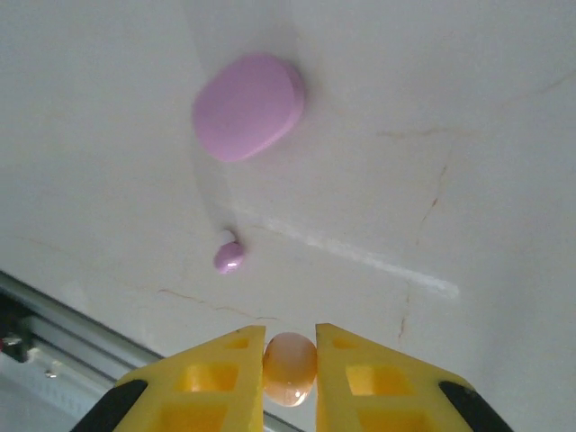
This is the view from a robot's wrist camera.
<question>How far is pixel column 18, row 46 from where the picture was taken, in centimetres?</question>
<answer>23.7</answer>
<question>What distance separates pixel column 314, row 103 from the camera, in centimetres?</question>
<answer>17.9</answer>
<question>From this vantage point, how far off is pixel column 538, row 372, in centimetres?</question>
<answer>18.3</answer>
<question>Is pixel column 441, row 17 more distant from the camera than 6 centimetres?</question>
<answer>yep</answer>
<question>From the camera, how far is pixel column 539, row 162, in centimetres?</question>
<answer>15.3</answer>
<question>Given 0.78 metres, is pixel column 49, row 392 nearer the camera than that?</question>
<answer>yep</answer>
